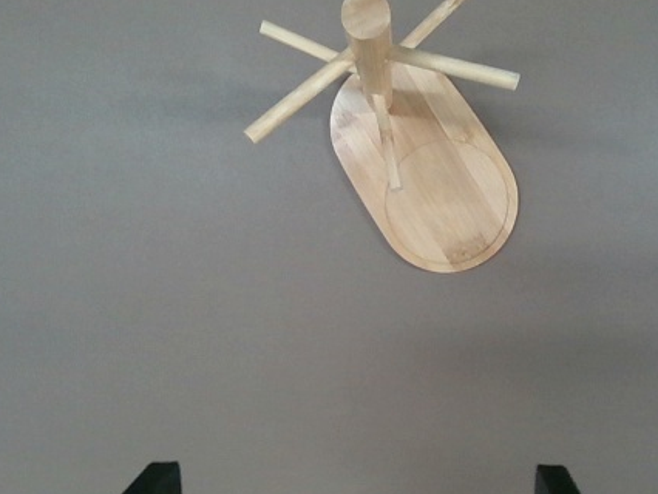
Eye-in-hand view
Input: From the camera, how far is the rack @ [440, 198] (mm)?
Output: about 575 mm
Input: Tell me the distance from the camera to the point at [485, 0]. (in mm)
Output: about 563 mm
Input: Measure the point at [542, 437] to the rack @ [440, 198], straight line. (in mm)
Output: about 271 mm
Input: Depth reading at the point at [59, 81] (mm)?
Output: about 613 mm
Input: How far apart are the point at [598, 371] and the point at [485, 0] in real space, point to point (mm)?
Output: about 383 mm
Input: Guess how far the point at [28, 47] is from the lens. (in mm)
Output: about 613 mm
Input: Looking at this photo, what's the depth of the point at [598, 371] (mm)?
Output: about 582 mm
Input: Estimate the true distance between the point at [28, 47] and the point at [559, 295]. (in mm)
Output: about 571 mm
